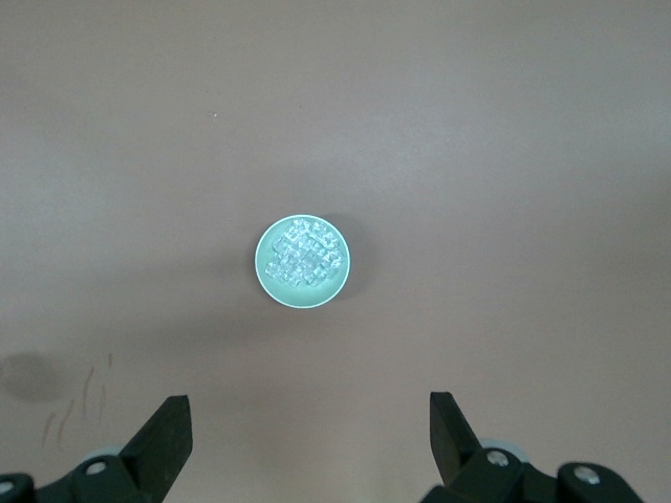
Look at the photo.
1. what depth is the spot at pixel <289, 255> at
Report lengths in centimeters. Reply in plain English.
In this image, the depth of the spot at pixel <289, 255> is roughly 60.5cm.
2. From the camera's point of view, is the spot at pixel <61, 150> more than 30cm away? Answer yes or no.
Yes
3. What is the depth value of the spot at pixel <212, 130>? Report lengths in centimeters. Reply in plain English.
The spot at pixel <212, 130> is at a depth of 60.1cm.
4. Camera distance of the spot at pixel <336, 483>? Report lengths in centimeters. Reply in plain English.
From the lens, the spot at pixel <336, 483> is about 68.1cm away.
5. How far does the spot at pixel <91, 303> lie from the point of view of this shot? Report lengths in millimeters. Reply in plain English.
The distance between the lens and the spot at pixel <91, 303> is 634mm.
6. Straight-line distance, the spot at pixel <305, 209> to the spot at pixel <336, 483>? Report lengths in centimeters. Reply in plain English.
From the spot at pixel <305, 209> to the spot at pixel <336, 483> it is 46.3cm.
